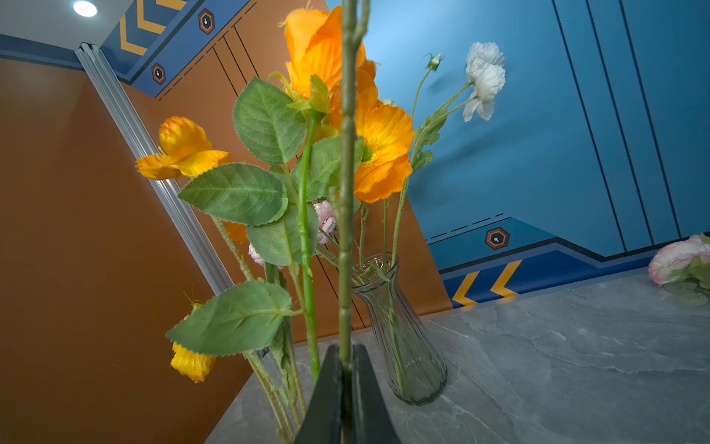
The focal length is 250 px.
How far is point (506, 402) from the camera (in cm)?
34.5
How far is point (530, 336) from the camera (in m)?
0.41
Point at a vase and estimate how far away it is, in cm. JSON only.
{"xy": [415, 364], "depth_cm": 39.7}
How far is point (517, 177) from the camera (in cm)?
47.5
